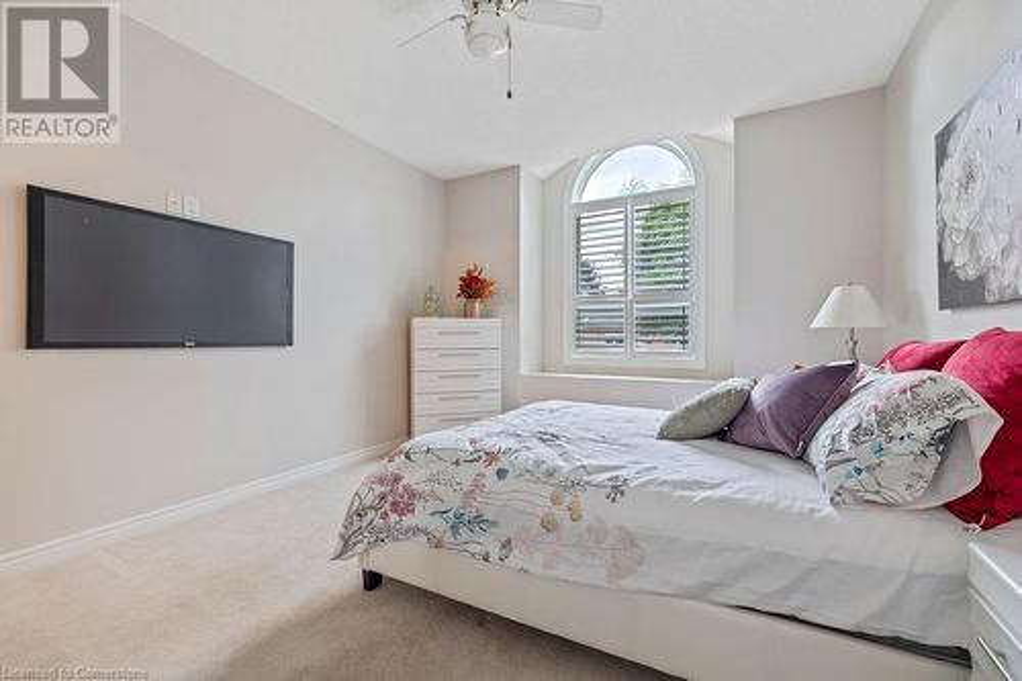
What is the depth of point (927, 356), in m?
1.591
